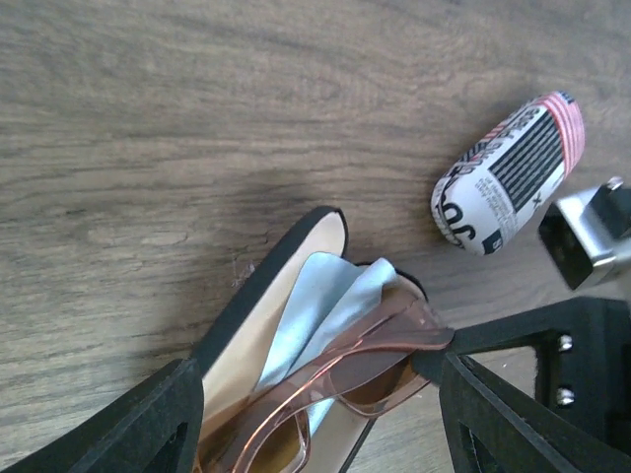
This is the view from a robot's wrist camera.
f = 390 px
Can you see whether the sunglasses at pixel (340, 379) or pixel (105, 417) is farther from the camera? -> sunglasses at pixel (340, 379)
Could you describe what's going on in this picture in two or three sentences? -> A dark gripper reaches in from the bottom and right over a wood-grain surface. Near it is an open case with a dark rim and a tan lining, holding a folded light blue cloth and glasses with translucent brownish frames. Off to the upper right lies a rounded item with a printed pattern of stripes and lettering.
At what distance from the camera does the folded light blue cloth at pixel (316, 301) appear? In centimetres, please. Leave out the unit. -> 18.1
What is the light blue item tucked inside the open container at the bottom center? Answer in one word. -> Cloth
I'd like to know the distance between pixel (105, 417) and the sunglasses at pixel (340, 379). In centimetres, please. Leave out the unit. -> 11.8
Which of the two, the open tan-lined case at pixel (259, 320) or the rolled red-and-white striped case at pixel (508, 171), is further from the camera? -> rolled red-and-white striped case
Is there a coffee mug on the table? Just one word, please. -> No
